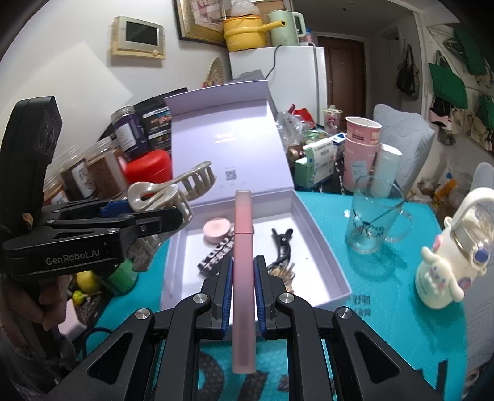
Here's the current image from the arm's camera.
Depth comparison of the pink lip gloss tube at (244, 319) and the pink round compact at (216, 229): the farther is the pink round compact.
The estimated width of the pink round compact at (216, 229) is 2.1 in.
The segment joining the pink round compact at (216, 229) and the pink lip gloss tube at (244, 319) has a length of 9.6 in.
